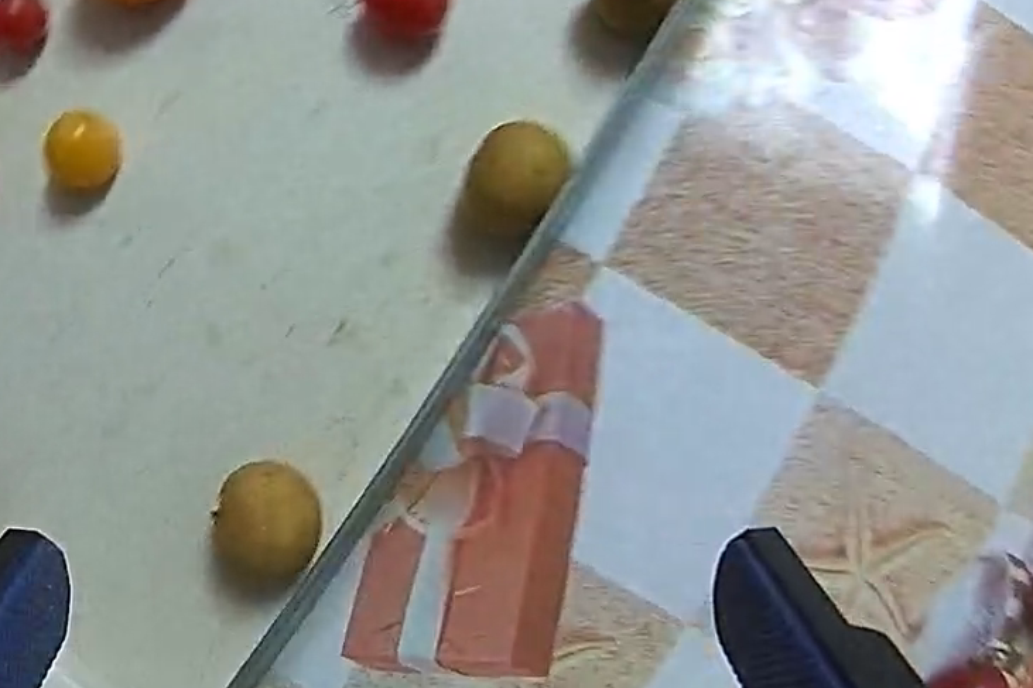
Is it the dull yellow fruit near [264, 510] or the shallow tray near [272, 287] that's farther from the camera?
The shallow tray.

